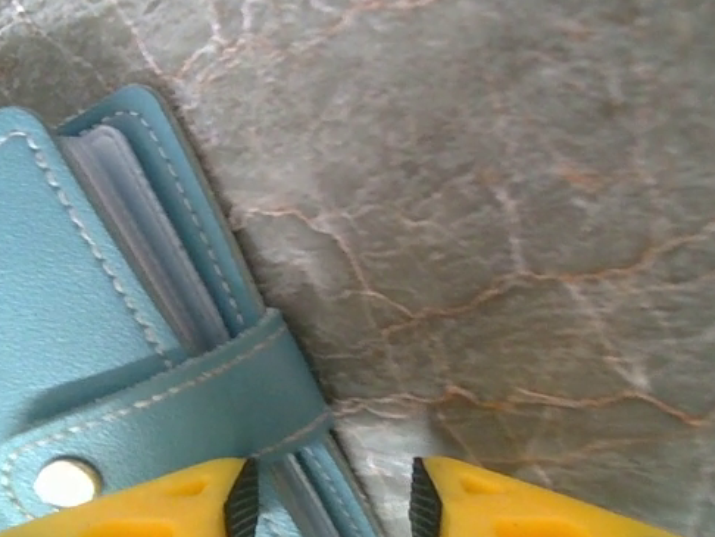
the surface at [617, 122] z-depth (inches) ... 2.7
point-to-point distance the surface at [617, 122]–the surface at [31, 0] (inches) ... 3.5
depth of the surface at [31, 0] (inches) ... 3.5
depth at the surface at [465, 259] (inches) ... 3.2
